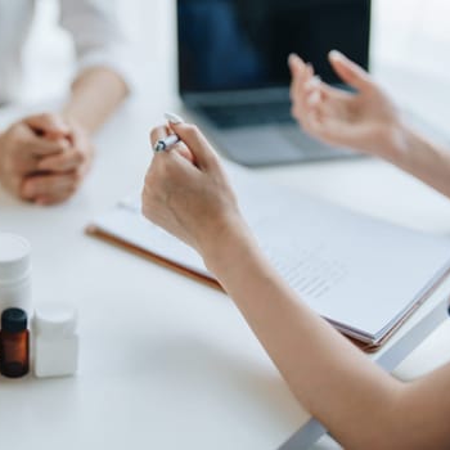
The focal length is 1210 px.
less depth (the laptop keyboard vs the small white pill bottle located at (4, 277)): the small white pill bottle
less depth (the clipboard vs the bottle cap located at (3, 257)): the bottle cap
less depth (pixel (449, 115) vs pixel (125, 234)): pixel (125, 234)
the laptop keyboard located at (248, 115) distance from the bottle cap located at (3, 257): 527mm
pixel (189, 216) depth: 980mm
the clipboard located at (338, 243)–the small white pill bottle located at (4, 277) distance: 328mm
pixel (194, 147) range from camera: 981mm
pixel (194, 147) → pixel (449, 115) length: 580mm
